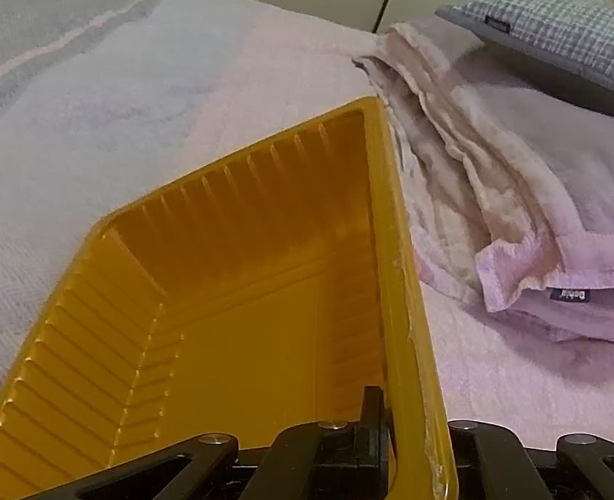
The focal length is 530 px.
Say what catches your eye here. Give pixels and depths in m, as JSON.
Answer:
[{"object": "orange ribbed tray", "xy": [221, 321], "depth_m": 0.273}]

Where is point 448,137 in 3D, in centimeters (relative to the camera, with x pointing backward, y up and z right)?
(-60.0, 13.0, 16.0)

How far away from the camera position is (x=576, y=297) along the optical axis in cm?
38.4

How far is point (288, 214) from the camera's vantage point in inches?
11.78

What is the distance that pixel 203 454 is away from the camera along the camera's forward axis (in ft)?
0.273

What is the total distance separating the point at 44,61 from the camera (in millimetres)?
615

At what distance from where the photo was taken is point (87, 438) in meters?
0.212

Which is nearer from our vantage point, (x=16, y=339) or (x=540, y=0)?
(x=16, y=339)

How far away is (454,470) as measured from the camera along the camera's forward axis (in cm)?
8.9

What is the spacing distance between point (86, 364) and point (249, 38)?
813mm

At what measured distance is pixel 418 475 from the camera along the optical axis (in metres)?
0.090

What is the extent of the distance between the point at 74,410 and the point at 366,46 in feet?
3.514

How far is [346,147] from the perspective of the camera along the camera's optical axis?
281 millimetres

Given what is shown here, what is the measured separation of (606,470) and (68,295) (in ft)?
0.800

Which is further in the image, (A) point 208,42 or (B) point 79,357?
(A) point 208,42

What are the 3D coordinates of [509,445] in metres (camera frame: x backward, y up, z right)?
(-0.084, -0.034, 0.034)

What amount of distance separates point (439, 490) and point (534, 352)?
1.192ft
